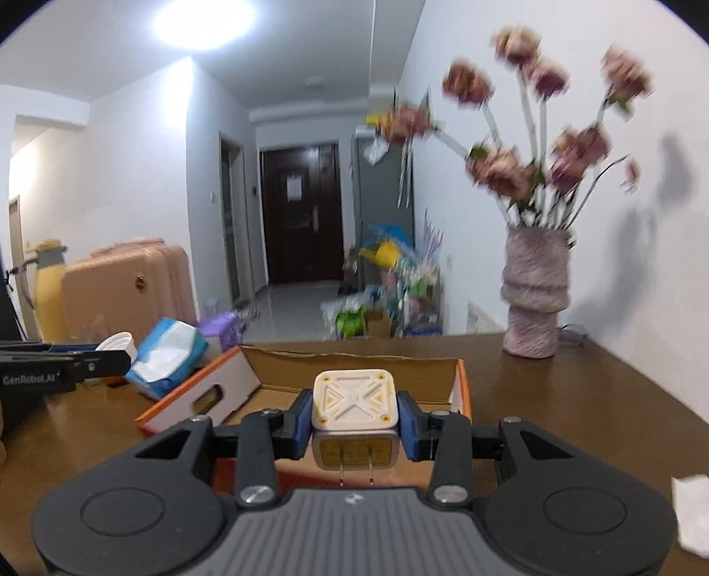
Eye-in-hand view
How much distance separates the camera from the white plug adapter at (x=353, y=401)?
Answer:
13 cm.
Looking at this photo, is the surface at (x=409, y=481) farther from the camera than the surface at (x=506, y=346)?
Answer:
Nope.
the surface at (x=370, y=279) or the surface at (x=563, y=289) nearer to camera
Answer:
The surface at (x=563, y=289).
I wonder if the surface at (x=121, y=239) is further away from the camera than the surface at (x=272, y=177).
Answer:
Nope.
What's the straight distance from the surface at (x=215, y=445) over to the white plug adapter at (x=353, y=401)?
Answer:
6 cm.
